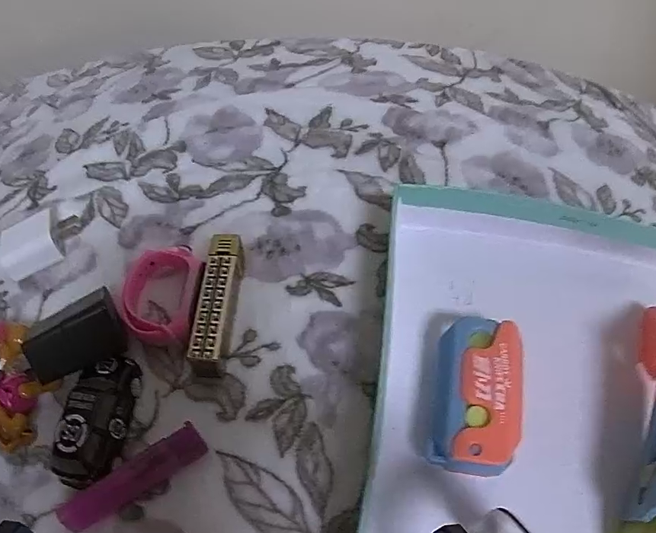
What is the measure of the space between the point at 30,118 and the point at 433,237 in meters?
0.450

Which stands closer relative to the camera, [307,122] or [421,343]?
[421,343]

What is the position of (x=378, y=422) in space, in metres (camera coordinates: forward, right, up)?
(0.178, 0.021, -0.061)

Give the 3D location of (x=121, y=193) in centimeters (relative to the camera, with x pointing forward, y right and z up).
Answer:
(31.8, -14.6, 6.0)

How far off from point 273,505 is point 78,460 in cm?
9.2

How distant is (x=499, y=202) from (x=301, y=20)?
12.47 inches

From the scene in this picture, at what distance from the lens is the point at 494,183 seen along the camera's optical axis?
0.990 ft

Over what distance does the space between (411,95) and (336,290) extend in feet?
0.681

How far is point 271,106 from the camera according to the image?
0.368 meters

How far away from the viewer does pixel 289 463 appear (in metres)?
0.198

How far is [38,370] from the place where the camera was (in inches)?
7.78

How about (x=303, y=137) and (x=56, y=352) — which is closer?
(x=56, y=352)

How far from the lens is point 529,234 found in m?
0.267

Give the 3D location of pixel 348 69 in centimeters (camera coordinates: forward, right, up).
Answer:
(40.4, 2.6, 18.1)

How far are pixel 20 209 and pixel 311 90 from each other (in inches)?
10.34

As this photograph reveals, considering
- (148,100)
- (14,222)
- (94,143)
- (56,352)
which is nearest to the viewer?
(56,352)

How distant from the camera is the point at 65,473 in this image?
177 millimetres

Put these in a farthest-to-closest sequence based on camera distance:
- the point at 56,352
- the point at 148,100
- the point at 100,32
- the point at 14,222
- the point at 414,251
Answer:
the point at 100,32
the point at 148,100
the point at 14,222
the point at 414,251
the point at 56,352

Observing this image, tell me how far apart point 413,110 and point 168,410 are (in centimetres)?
28.4

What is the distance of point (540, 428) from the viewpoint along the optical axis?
19.9 centimetres

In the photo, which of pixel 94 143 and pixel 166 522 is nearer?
pixel 166 522

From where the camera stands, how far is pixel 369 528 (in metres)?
0.175

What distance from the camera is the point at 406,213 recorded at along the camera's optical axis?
272mm
